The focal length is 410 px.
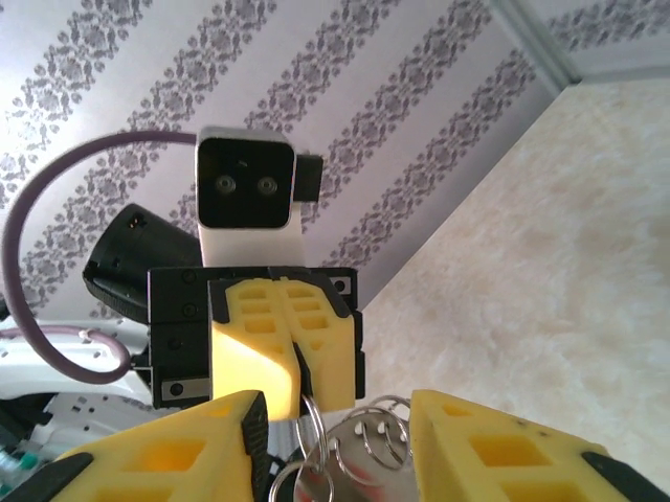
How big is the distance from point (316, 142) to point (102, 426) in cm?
51.3

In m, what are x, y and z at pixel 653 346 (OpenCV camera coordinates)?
(0.271, 0.078, 0.346)

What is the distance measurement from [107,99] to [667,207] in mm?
748

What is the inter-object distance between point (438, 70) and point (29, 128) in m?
0.661

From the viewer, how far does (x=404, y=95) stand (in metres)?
0.709

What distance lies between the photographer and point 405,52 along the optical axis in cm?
68.6

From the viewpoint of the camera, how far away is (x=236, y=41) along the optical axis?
2.084 ft

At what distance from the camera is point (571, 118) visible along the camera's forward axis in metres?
0.635

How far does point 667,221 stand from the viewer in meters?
0.407

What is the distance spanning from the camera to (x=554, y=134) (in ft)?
2.121

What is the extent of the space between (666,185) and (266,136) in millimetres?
456

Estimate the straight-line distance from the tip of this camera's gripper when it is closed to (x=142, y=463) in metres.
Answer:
0.042

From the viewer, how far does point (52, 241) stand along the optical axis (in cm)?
68.4

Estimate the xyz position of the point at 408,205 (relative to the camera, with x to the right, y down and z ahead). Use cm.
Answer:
(13.8, -9.4, 77.5)

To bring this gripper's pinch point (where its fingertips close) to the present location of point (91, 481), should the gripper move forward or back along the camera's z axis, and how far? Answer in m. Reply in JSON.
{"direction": "back", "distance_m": 0.036}

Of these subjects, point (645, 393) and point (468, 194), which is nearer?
point (645, 393)

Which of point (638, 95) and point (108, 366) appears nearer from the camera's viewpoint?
point (108, 366)

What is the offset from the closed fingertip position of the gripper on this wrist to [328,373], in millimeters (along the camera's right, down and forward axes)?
(-3, 2, 35)

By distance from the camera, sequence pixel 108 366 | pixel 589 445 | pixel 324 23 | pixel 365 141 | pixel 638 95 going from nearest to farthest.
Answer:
pixel 589 445
pixel 108 366
pixel 638 95
pixel 324 23
pixel 365 141

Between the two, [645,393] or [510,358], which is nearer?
[645,393]

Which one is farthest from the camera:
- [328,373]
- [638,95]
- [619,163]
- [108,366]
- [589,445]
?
[638,95]

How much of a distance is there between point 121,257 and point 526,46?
0.750 metres

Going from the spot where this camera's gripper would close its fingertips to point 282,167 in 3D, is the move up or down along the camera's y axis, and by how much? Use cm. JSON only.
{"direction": "up", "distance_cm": 7.5}

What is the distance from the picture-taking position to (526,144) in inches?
27.21

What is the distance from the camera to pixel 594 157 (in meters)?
0.542

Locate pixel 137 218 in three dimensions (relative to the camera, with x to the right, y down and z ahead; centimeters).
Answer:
(-12.2, -2.3, 25.3)

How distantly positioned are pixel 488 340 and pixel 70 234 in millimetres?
672
